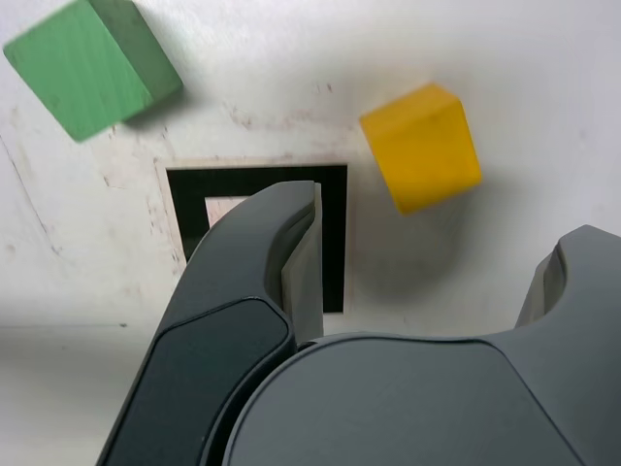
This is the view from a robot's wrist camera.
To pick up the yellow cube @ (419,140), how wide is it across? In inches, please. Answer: About 1.5 inches.
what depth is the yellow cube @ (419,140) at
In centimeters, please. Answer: About 16.0 centimeters.
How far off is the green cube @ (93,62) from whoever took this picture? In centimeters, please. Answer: About 14.1 centimeters.
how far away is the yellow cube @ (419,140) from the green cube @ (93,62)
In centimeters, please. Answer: About 13.2 centimeters.
